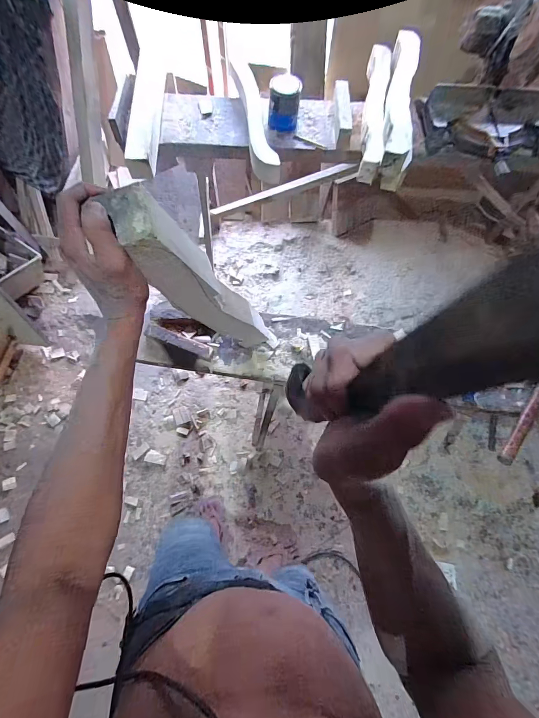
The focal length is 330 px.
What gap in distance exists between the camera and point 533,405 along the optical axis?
0.874m

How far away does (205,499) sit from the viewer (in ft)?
4.700

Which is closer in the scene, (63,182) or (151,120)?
(151,120)

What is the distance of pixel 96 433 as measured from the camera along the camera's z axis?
0.353 m

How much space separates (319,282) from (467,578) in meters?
1.525

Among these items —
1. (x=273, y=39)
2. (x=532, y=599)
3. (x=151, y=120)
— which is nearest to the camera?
(x=151, y=120)

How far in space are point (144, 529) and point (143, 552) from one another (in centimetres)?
8.2

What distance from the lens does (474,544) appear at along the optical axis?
140.2 centimetres

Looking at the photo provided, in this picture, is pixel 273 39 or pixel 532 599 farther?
pixel 273 39

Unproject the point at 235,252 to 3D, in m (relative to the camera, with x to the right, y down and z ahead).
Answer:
(-0.192, -0.612, 1.881)

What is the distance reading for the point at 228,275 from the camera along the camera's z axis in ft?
6.054

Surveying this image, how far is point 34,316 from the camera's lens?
164.8 cm

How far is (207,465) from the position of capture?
148.1cm

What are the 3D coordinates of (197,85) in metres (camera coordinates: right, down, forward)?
(-0.386, -1.459, 1.749)

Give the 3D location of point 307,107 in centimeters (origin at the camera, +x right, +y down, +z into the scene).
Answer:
(14.1, -94.2, 122.9)

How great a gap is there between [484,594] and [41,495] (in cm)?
170.4

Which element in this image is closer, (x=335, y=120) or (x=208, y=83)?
(x=335, y=120)

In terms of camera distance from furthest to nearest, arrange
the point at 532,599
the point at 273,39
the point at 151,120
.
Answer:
the point at 273,39
the point at 532,599
the point at 151,120

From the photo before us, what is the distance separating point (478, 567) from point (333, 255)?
1641 mm

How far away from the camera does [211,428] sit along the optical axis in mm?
1537

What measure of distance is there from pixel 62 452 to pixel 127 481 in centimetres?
124.0

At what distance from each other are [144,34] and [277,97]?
0.877 meters

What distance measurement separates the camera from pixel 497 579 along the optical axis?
135.1cm
